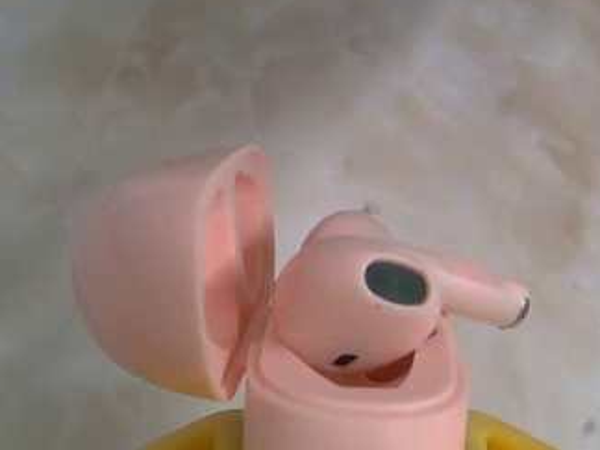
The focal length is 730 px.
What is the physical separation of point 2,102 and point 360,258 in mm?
131

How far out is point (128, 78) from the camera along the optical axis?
0.18 m

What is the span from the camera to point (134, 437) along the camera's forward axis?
13.5cm

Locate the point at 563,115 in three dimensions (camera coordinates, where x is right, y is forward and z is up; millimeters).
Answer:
(83, 224, 34)

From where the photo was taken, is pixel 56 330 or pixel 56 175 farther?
pixel 56 175

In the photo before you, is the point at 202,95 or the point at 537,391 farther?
the point at 202,95

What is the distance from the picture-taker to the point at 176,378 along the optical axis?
0.07 metres

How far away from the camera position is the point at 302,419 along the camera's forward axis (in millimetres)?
59

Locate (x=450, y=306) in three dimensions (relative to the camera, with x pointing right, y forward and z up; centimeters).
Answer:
(1.7, 8.0, -0.9)

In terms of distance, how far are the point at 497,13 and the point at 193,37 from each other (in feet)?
0.36

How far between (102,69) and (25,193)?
43 mm

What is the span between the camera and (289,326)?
6.8 centimetres

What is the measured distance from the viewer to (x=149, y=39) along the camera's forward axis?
0.20 metres

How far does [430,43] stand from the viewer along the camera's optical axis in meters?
0.23

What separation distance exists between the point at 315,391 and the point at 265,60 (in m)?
0.15

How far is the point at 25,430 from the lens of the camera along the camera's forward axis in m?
0.13

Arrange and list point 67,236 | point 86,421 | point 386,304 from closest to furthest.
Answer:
point 386,304, point 86,421, point 67,236

